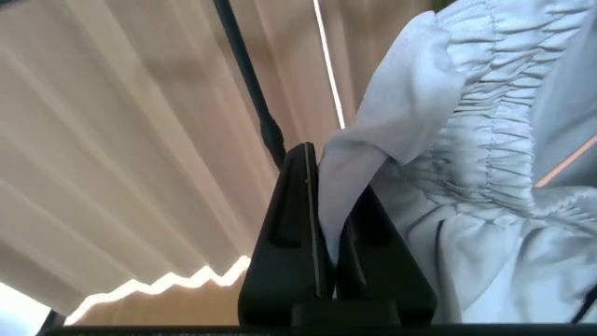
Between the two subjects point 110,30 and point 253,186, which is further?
point 253,186

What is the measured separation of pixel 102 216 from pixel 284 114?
2.253 feet

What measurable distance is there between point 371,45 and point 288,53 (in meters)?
0.193

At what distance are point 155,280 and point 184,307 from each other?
0.183 m

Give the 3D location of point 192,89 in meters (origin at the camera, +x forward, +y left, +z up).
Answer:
(0.725, 0.247, 0.191)

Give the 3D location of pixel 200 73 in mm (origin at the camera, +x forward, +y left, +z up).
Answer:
(707, 224, 224)

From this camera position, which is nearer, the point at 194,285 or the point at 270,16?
the point at 270,16

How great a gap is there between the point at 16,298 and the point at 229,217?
0.943 meters

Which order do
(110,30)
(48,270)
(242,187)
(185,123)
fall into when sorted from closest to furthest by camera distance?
(110,30)
(185,123)
(242,187)
(48,270)

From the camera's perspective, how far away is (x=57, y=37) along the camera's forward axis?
0.603 metres

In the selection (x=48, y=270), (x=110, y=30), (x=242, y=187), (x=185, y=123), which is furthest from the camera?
(x=48, y=270)

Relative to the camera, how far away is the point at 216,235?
1139mm

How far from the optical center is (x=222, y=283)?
1.279m

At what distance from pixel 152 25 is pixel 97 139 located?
13.25 inches

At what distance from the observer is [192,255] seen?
3.856ft

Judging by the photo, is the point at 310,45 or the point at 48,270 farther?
the point at 48,270

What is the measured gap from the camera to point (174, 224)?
1.027m

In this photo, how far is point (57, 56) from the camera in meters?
0.623

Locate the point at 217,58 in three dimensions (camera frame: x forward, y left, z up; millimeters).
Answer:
(669, 173, 244)

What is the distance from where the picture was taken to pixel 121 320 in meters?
1.273

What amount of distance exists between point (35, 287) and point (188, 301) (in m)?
0.595

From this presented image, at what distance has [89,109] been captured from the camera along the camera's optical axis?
0.709m

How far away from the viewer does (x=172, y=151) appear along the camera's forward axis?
849mm
